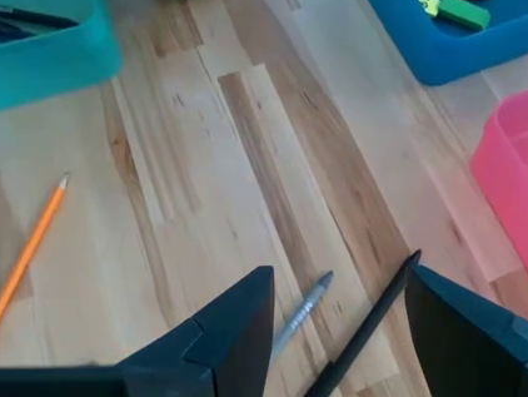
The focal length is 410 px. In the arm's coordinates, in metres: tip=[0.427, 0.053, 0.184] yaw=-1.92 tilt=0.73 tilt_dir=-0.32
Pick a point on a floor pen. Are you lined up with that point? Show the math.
Floor pen: at (360, 340)
Where the gripper would land, going straight down: (329, 337)
Error right in the image ≈ 0.022 m
Error up in the image ≈ -0.003 m
Image right, in the arm's axes = (cos(yaw), sin(yaw)) = (cos(-1.92), sin(-1.92)) = (-0.342, -0.940)
Image up, in the arm's axes = (-sin(yaw), cos(yaw)) = (0.940, -0.342)
Move = error right · image right + error up · image up = 0.022 · (-0.342, -0.940) + (-0.003) · (0.940, -0.342) = (-0.010, -0.020) m
Goal = tip + move = (0.427, 0.053) + (-0.010, -0.020) = (0.417, 0.033) m
Length of the move = √((-0.010)² + (-0.020)²) = 0.022 m
Lined up (within 0.02 m)? 0.022 ≥ 0.02, so no
